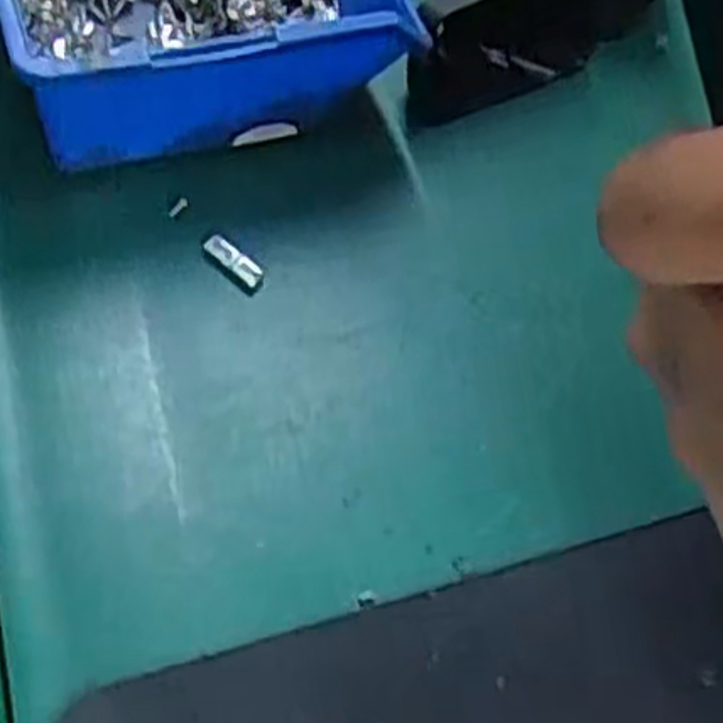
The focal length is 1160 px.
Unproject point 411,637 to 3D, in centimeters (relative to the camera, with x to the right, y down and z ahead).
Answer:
(1.2, 7.0, 29.5)

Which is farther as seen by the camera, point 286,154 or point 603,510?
point 286,154

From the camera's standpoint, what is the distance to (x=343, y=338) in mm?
336

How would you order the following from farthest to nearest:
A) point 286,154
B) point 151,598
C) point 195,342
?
1. point 286,154
2. point 195,342
3. point 151,598

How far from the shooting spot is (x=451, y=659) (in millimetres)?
293

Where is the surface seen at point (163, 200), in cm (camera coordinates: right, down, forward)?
(-6.0, -4.9, 34.4)

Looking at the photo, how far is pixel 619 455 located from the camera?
0.33 metres

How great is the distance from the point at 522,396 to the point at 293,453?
0.229 ft

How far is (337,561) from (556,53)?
19.4 cm

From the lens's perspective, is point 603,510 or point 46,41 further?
point 46,41

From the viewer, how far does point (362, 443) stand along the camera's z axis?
1.057 feet

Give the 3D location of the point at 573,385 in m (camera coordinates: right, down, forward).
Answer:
(0.061, 0.007, 0.340)

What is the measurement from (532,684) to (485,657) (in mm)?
13

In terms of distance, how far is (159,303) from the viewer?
0.33 metres

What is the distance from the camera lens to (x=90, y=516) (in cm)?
29.8

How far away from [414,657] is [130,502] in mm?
83

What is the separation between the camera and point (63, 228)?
334 millimetres

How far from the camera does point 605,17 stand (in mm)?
388

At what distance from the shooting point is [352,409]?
326mm

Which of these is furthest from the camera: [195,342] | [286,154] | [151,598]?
[286,154]

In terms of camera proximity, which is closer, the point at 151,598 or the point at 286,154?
the point at 151,598

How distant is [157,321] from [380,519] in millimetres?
83

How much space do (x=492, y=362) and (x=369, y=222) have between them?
0.06m
